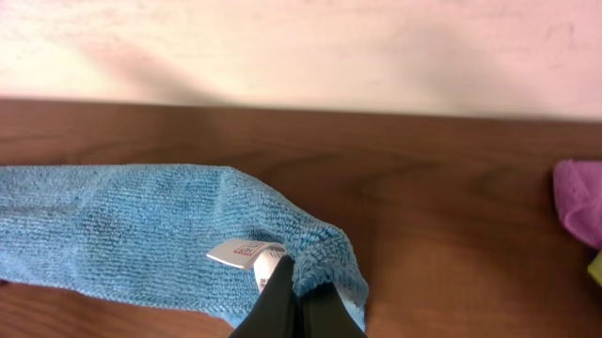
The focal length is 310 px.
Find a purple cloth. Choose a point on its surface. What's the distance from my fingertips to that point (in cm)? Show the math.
Where the fingertips would meet: at (297, 279), depth ≈ 9.5 cm
Purple cloth: at (578, 174), depth ≈ 30.1 cm
Forward = object depth - fingertip depth = 30.1 - 9.5 = 20.6 cm
Right of the fingertips ≈ 27.9 cm
Down from the fingertips ≈ -2.8 cm
Distance = √(forward² + right² + down²) = √(20.6² + 27.9² + (-2.8)²) = 34.8 cm
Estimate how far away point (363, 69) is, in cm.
36.9
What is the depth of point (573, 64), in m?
0.317
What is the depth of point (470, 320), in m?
0.274
